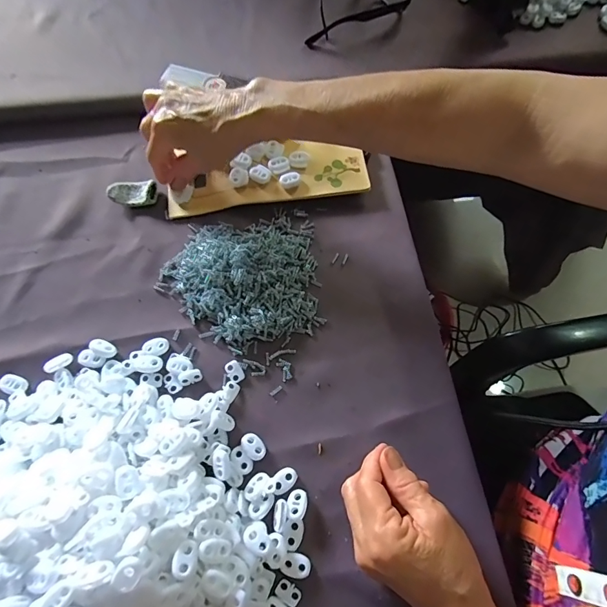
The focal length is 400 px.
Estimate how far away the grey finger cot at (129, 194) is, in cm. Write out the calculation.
Edges: (107, 196), (158, 192)
Actual size ≈ 5.2 cm
Size in pixels = √((158 − 107)² + (196 − 192)²) = 51 px
Depth = focal length × actual size ÷ size in pixels = 400 × 5.2 ÷ 51 = 40.8 cm
